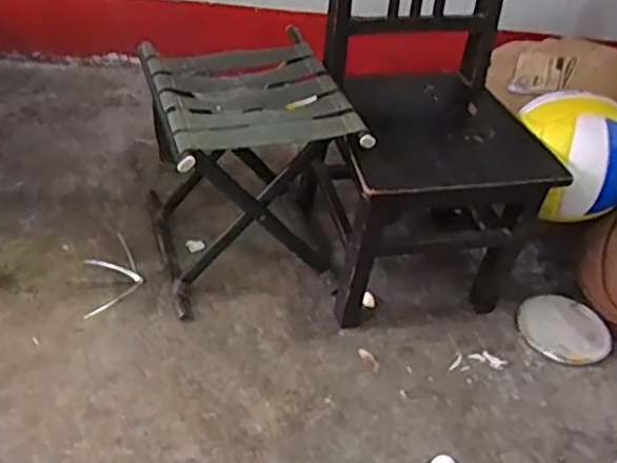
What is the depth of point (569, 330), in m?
1.089
